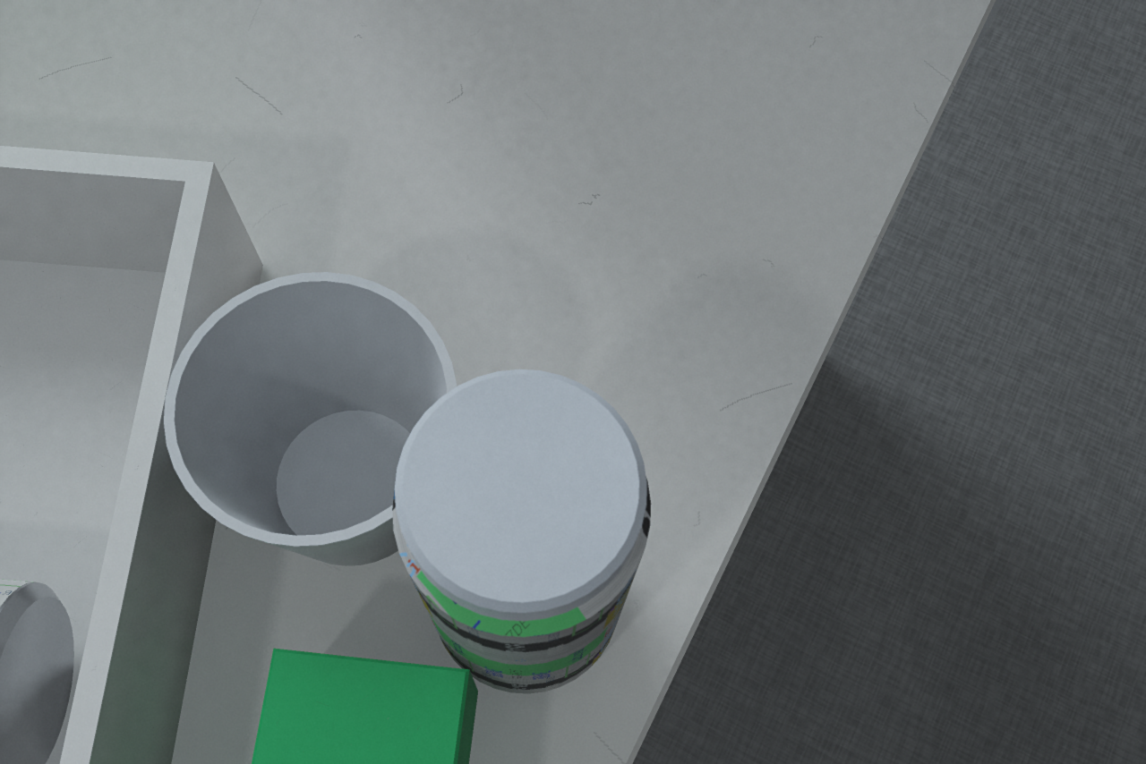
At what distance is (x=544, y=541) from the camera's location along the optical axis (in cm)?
27.4

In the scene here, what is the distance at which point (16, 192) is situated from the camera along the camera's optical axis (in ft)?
1.322

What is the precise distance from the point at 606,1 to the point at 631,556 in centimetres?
29.9

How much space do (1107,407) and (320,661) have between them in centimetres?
104.8

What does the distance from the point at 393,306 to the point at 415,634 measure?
120 mm

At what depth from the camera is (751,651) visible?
1.103 metres

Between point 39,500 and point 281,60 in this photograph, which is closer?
point 39,500

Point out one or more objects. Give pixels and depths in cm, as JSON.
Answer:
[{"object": "cup", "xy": [304, 411], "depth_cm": 42.5}]

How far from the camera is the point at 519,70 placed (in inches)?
19.49

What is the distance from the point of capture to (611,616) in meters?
0.322

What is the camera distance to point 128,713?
0.350 m

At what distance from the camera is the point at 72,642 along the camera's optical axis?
0.392 metres

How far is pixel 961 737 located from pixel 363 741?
87.3 cm

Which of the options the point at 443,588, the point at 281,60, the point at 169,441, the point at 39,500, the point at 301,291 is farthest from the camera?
the point at 281,60

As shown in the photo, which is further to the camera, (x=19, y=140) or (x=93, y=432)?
(x=19, y=140)

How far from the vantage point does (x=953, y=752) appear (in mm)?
1076

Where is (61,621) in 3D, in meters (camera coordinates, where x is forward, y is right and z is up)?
(0.383, -0.164, -0.077)

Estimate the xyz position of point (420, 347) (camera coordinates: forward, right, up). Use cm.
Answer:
(37.1, -4.7, 1.1)
